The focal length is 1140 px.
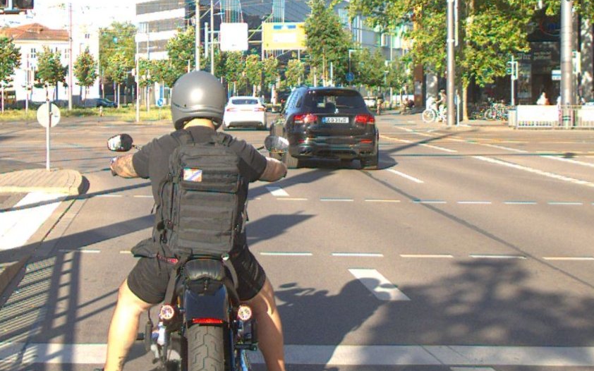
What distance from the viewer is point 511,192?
1906 centimetres

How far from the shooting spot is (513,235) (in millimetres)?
13229

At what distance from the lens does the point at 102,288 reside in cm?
889

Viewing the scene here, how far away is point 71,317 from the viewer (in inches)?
307

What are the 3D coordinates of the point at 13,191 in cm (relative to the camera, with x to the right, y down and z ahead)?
(-424, 9, 1679)

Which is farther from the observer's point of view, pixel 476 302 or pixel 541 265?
pixel 541 265

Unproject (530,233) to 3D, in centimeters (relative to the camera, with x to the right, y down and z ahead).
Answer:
(266, 52, 1347)

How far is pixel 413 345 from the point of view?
289 inches

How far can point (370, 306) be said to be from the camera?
861 centimetres

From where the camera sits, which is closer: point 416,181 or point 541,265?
point 541,265

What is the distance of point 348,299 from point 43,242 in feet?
12.7

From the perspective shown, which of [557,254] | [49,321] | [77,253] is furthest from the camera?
[557,254]

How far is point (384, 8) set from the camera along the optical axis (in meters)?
70.1

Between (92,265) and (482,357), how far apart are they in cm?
418

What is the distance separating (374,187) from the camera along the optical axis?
19.1m

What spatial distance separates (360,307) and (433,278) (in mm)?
1568

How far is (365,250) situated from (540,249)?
1.81 meters

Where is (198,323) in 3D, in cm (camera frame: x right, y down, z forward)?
(-41, 54, 470)

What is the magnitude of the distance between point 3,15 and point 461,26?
53.1 m

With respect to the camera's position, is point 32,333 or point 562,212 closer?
point 32,333

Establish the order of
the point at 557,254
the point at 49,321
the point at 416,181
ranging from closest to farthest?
the point at 49,321
the point at 557,254
the point at 416,181

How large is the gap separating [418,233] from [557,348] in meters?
5.55

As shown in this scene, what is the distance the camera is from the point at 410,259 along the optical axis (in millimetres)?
10935
